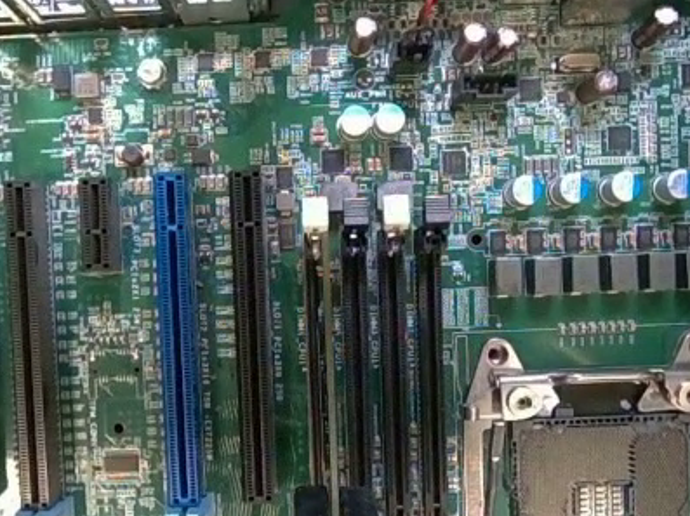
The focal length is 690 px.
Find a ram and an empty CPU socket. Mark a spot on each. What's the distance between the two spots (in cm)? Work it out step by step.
Ram: at (332, 362), depth ≈ 19.0 cm
Empty CPU socket: at (603, 501), depth ≈ 19.2 cm
Difference in the image plane ≈ 8.7 cm
Depth difference = 19.2 - 19.0 = 0.2 cm
Distance = sqrt(difference in the image plane^2 + depth difference^2) = sqrt(8.7^2 + 0.2^2) = 8.7 cm
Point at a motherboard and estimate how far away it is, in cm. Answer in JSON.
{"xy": [108, 344], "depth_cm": 19.6}
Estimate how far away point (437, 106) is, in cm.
19.1
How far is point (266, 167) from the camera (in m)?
0.193
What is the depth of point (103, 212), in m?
0.188
